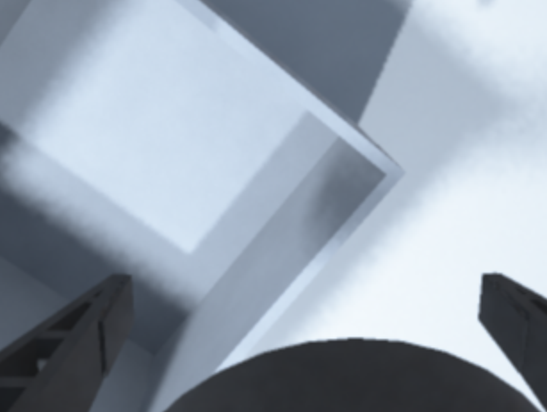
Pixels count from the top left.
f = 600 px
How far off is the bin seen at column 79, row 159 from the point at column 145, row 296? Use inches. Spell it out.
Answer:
three inches
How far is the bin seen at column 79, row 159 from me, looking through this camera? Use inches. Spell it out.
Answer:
ten inches
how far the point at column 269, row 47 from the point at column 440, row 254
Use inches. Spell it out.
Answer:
five inches
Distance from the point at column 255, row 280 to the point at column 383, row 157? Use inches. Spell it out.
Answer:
three inches
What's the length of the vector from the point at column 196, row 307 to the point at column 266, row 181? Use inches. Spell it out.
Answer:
three inches
